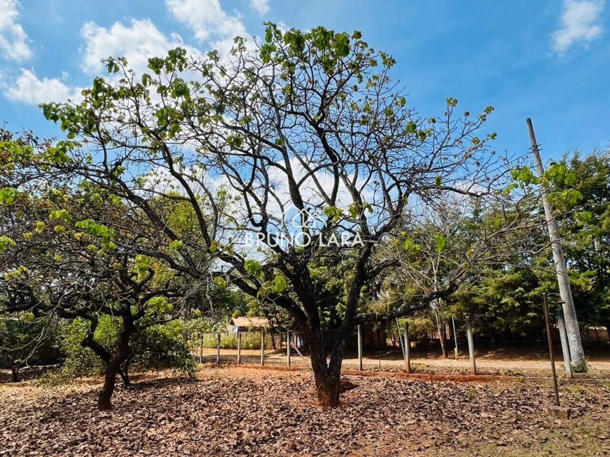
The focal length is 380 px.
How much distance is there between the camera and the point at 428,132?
5.74 metres

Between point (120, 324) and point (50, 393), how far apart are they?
7.13 feet

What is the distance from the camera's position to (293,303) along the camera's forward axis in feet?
20.4

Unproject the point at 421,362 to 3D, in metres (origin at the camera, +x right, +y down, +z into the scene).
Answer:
(4.33, 4.99, 13.99)

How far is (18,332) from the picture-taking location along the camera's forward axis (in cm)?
1261

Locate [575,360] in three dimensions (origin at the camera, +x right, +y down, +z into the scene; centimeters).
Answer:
(635, 311, 884)

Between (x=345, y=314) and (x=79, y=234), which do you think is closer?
(x=79, y=234)

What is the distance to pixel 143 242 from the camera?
21.1 feet

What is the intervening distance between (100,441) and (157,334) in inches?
212

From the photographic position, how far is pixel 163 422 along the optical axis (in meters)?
5.85

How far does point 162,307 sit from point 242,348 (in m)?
21.0

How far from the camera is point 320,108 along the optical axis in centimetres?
596

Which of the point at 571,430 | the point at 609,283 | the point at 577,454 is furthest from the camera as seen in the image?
the point at 609,283

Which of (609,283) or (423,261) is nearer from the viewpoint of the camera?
(423,261)

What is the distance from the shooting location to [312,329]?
6402mm

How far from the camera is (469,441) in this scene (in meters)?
4.51

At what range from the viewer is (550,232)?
5.54 metres

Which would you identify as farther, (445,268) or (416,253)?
(445,268)

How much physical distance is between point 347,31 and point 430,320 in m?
13.0

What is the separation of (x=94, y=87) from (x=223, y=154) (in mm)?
2014

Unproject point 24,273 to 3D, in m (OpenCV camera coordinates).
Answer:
(-3.78, 0.61, 5.06)

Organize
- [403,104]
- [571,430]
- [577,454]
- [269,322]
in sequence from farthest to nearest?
[269,322], [403,104], [571,430], [577,454]

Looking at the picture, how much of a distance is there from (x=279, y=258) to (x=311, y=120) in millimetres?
2247
